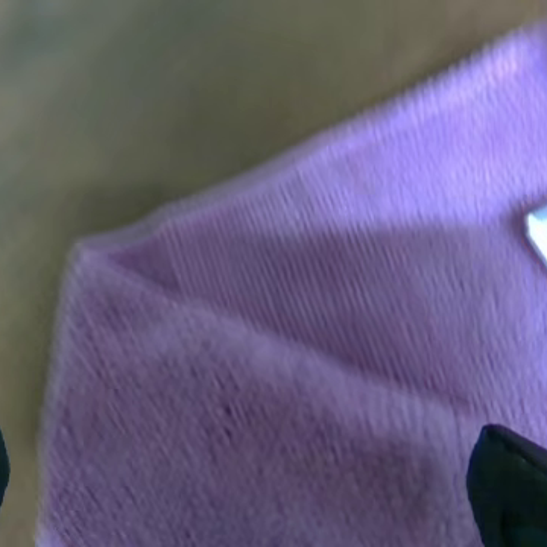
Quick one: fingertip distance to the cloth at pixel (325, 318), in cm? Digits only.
5.3
